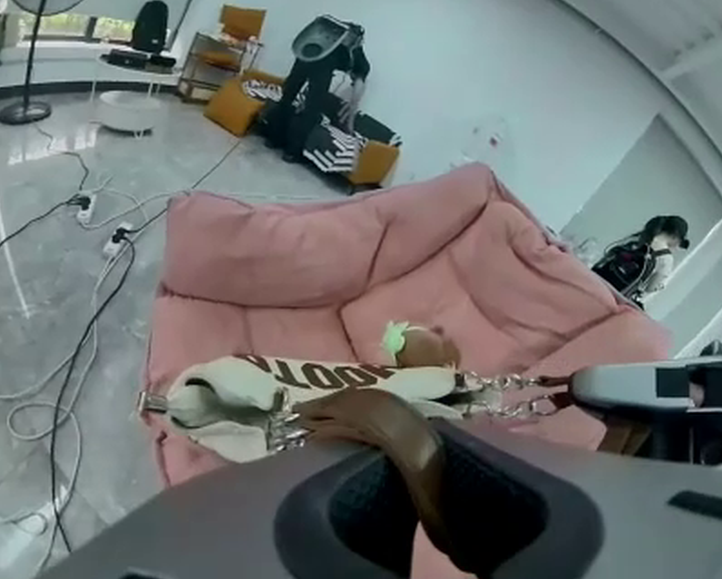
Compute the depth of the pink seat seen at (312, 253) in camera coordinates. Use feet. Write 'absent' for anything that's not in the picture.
1.7 feet
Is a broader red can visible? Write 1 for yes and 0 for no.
0
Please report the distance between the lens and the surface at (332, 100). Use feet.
7.9 feet
